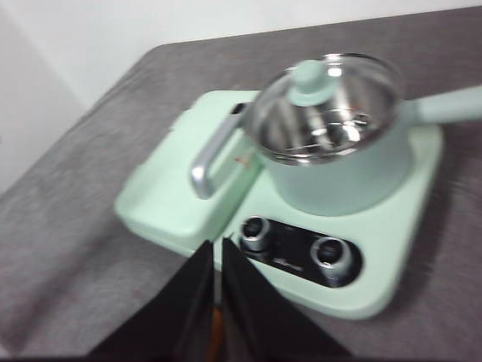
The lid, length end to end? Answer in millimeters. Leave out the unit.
153
